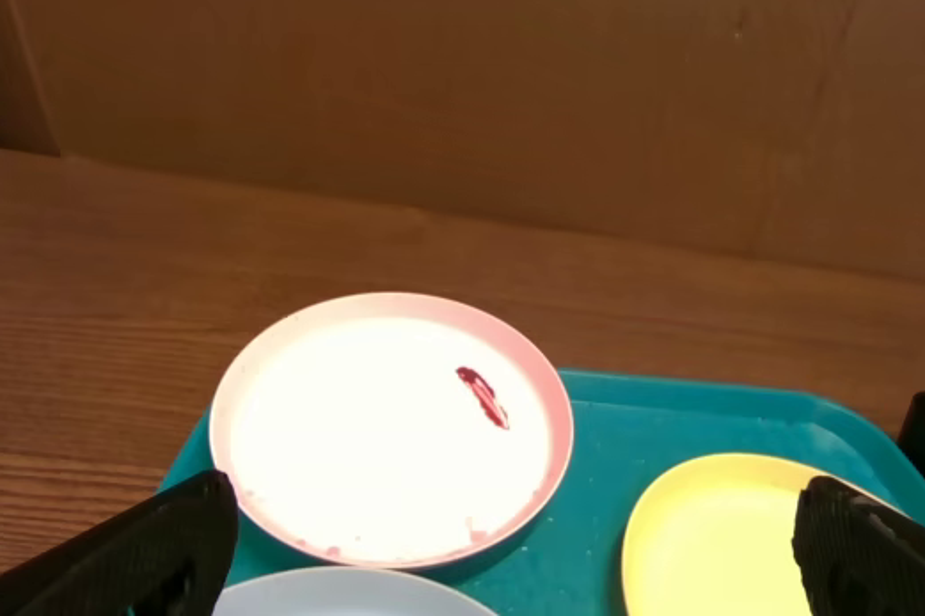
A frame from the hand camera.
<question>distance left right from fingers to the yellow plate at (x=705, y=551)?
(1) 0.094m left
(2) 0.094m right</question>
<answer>2</answer>
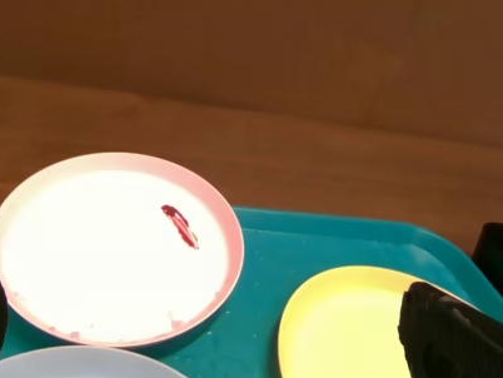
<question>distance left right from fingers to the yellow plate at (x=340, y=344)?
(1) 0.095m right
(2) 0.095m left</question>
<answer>1</answer>
